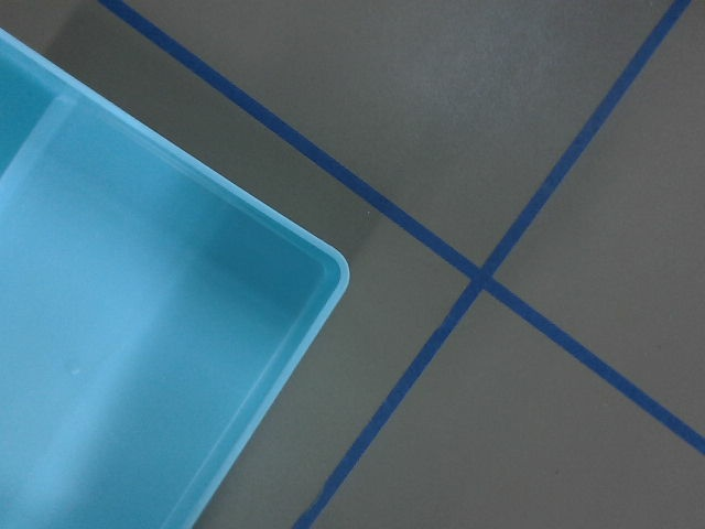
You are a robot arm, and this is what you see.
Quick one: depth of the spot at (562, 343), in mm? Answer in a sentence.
The spot at (562, 343) sits 370 mm from the camera.
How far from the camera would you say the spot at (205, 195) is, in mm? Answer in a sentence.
Seen from the camera, the spot at (205, 195) lies at a depth of 356 mm.
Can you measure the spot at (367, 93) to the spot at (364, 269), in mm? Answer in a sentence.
The vector from the spot at (367, 93) to the spot at (364, 269) has a length of 127 mm.
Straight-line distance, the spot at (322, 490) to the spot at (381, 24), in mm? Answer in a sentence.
The spot at (322, 490) and the spot at (381, 24) are 336 mm apart.
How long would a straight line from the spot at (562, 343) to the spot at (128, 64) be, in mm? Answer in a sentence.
The straight-line distance between the spot at (562, 343) and the spot at (128, 64) is 369 mm.
